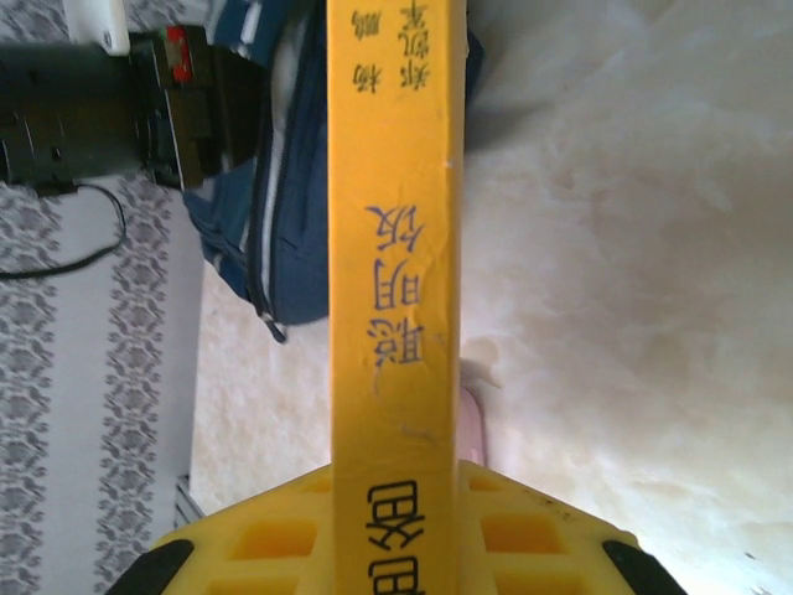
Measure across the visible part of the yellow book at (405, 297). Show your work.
Real span ≈ 1.4 cm
Endpoints: (331, 297), (457, 297)
Apparent span = 457 − 331 = 126 px
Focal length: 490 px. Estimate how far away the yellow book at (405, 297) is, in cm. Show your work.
Depth = focal length × real span / apparent span = 490 × 1.4 / 126 = 5.4 cm
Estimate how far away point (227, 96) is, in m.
0.225
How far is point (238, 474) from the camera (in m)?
0.555
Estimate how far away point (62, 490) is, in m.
0.645
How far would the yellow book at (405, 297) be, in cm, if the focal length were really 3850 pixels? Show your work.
Depth = focal length × real span / apparent span = 3850 × 1.4 / 126 = 42.8 cm
